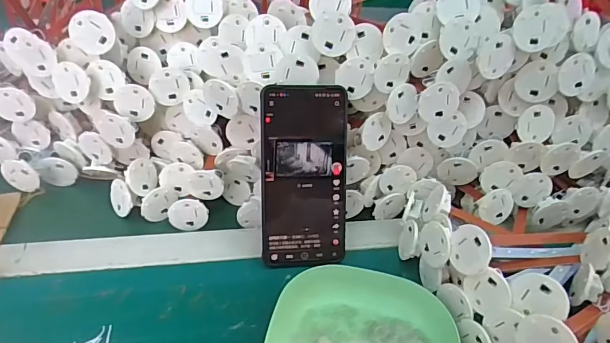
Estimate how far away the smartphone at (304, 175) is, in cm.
38.9
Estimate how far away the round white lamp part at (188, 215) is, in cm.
44.4
